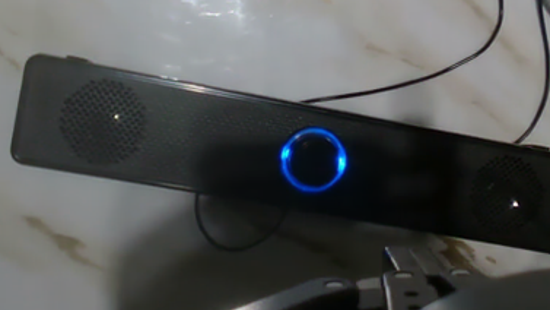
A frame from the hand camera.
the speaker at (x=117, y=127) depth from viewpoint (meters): 0.35
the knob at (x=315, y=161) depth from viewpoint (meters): 0.36
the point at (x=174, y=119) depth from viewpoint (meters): 0.35
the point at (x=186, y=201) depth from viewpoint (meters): 0.42
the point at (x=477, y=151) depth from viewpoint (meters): 0.37
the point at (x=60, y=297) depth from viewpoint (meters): 0.43
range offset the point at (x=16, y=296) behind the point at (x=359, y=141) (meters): 0.06
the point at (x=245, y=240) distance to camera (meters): 0.43
